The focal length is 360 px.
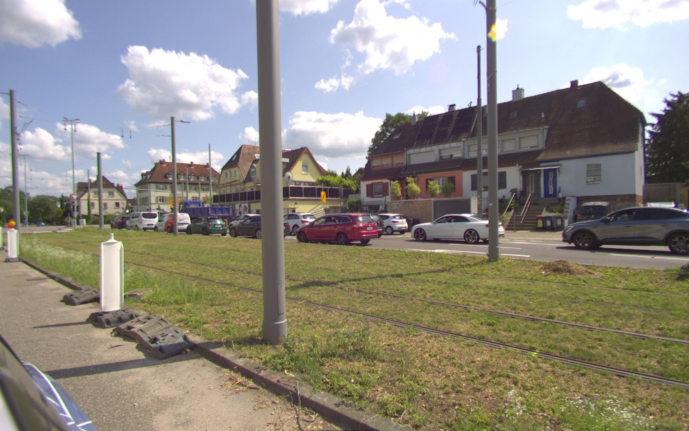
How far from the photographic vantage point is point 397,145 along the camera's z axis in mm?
38571

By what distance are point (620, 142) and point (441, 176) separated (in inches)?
503

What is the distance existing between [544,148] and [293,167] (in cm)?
2924

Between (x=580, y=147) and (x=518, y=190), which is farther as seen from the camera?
(x=518, y=190)

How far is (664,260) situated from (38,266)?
1897 centimetres

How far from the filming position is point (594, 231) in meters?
13.1

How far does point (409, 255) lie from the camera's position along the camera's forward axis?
40.7 ft

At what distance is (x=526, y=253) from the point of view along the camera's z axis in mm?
12583

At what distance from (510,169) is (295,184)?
2551cm

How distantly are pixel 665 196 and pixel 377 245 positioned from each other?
2564 cm

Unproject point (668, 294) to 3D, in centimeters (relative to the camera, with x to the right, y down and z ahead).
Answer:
(609, 145, 663)

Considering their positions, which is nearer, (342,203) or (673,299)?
(673,299)

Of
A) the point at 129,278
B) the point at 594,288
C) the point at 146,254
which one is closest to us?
the point at 594,288

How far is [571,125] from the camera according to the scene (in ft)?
88.6

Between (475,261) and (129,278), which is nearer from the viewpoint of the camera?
(129,278)

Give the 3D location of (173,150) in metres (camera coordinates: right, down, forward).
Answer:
(-12.25, -4.58, 26.50)

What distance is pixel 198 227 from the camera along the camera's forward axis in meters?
26.4

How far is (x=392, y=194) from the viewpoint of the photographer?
3039cm

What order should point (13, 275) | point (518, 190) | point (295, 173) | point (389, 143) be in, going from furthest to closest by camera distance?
point (295, 173) → point (389, 143) → point (518, 190) → point (13, 275)

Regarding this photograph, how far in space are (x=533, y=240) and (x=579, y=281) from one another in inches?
453

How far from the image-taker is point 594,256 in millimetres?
11542

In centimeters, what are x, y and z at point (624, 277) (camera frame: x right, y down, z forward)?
(642, 138, 805)

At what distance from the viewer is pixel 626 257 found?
35.9ft
